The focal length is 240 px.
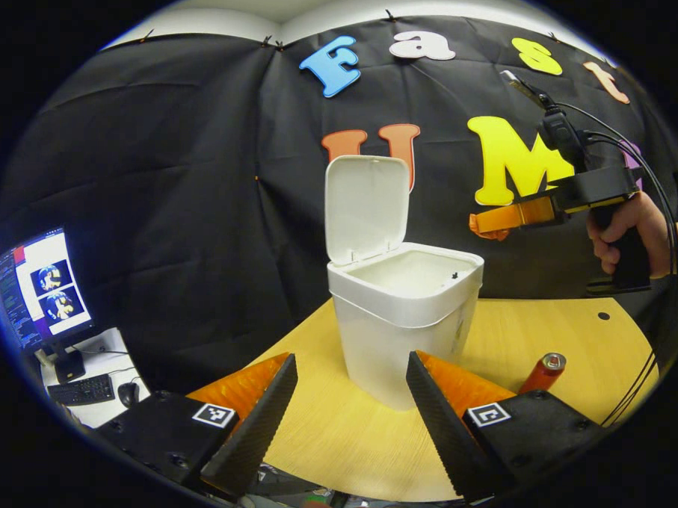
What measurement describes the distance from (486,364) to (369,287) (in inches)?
14.88

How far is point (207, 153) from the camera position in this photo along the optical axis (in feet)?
2.137

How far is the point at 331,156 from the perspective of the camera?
2.381 ft

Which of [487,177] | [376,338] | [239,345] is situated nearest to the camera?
[376,338]

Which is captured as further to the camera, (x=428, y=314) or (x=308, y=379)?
(x=308, y=379)

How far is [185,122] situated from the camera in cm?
55.8

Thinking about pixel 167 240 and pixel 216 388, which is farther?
pixel 167 240

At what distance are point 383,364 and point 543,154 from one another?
726mm

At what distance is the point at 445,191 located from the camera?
1.984 feet

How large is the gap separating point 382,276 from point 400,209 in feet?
0.485

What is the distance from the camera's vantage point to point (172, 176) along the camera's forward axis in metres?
0.588

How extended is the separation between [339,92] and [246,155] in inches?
16.21

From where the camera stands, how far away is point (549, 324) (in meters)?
0.443

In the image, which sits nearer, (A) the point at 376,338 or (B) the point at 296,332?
(A) the point at 376,338

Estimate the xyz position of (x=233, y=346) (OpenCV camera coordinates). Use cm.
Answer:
(-42.3, 40.8, 81.7)

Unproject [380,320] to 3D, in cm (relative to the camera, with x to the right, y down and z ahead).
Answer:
(5.1, 9.5, 28.6)

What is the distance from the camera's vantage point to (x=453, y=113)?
0.521 meters

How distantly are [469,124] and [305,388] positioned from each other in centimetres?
85.4

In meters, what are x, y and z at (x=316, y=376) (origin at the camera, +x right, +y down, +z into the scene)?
(-0.052, 0.294, 0.444)

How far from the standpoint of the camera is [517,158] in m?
0.475

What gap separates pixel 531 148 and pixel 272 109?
0.872 metres

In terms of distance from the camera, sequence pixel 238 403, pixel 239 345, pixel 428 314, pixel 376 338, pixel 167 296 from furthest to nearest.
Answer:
pixel 239 345
pixel 167 296
pixel 376 338
pixel 428 314
pixel 238 403

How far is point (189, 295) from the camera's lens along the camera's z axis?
0.691 meters
